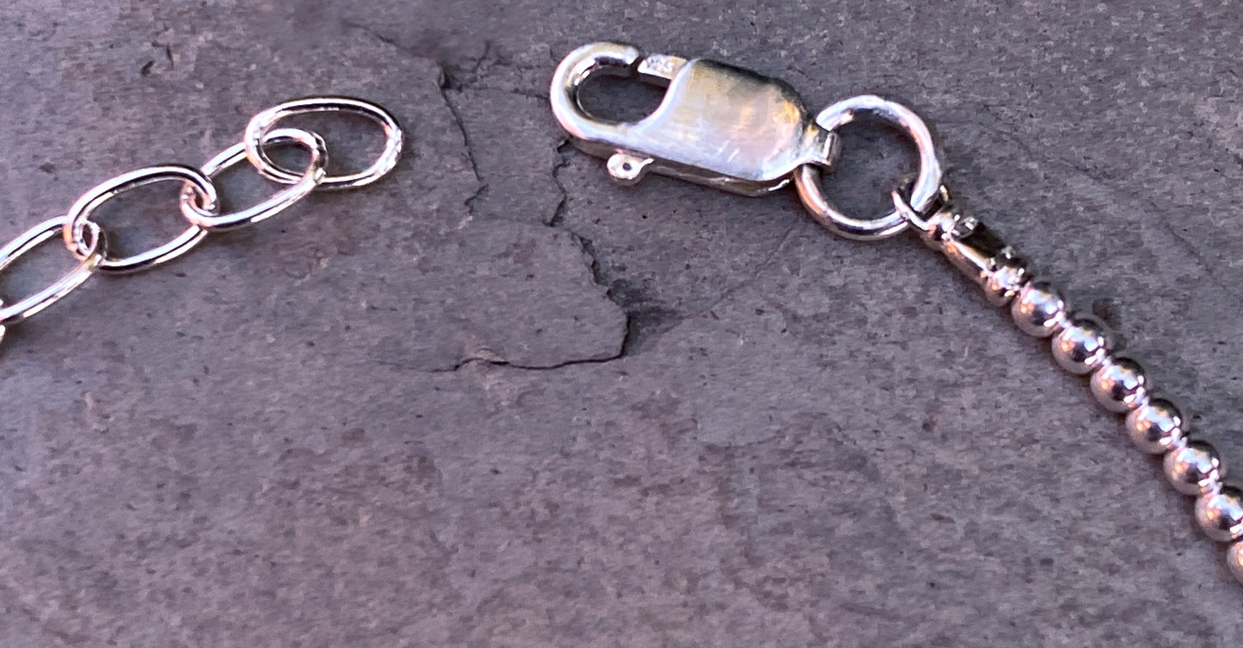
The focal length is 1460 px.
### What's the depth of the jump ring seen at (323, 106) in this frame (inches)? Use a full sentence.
The jump ring seen at (323, 106) is at a depth of 2.2 inches.

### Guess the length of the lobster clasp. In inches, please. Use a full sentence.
Lengthwise, the lobster clasp comes in at around 0.4 inches.

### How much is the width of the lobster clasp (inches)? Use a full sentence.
Width-wise, the lobster clasp comes in at 0.2 inches.

